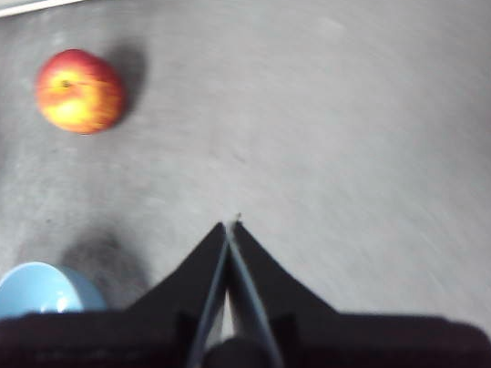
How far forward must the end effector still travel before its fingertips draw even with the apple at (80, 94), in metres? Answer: about 0.233 m
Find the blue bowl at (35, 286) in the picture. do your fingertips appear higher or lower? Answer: higher
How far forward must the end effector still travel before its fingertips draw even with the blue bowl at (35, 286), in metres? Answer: about 0.186 m
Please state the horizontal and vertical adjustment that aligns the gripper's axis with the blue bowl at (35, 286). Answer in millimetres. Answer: left by 173 mm, down by 173 mm
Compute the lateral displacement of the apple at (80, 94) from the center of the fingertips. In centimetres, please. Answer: left by 12.8 cm
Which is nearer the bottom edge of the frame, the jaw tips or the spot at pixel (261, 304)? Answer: the spot at pixel (261, 304)
